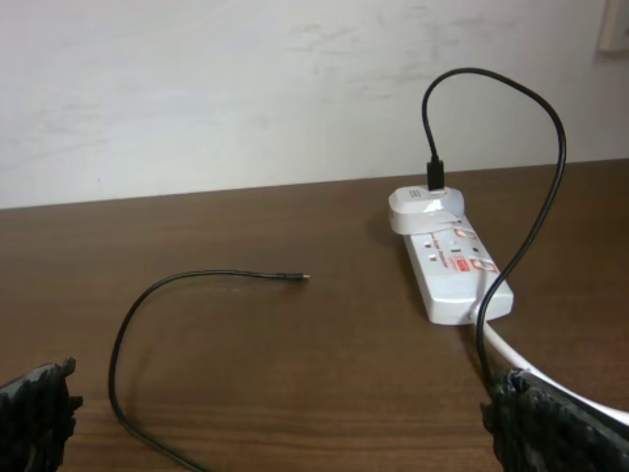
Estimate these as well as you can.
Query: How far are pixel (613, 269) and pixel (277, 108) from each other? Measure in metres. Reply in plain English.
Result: Approximately 0.412 m.
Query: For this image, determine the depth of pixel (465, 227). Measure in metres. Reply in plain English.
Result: Somewhere near 0.436 m.
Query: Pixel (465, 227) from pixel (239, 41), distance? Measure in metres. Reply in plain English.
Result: Somewhere around 0.354 m.
